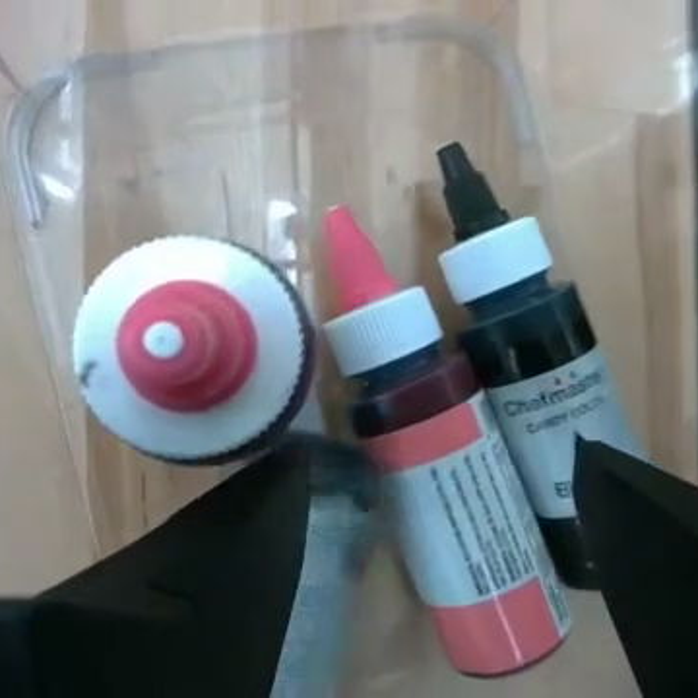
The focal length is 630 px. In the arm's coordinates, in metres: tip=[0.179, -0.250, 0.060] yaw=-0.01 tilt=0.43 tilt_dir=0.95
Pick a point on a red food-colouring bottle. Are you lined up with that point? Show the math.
Red food-colouring bottle: at (435, 493)
Where the gripper would land: (406, 443)
Offset right in the image ≈ 0.007 m
Offset up in the image ≈ -0.011 m
Image right, in the arm's axes = (cos(yaw), sin(yaw)) = (cos(-0.01), sin(-0.01)) = (1.000, -0.010)
Image up, in the arm's axes = (-sin(yaw), cos(yaw)) = (0.010, 1.000)
Move = offset right × image right + offset up × image up = 0.007 × (1.000, -0.010) + (-0.011) × (0.010, 1.000) = (0.007, -0.011) m
Target = tip + move = (0.179, -0.250) + (0.007, -0.011) = (0.186, -0.261) m
Distance to move = √(0.007² + (-0.011)²) = 0.013 m
Lined up (within 0.02 m)? 0.013 < 0.02, so yes
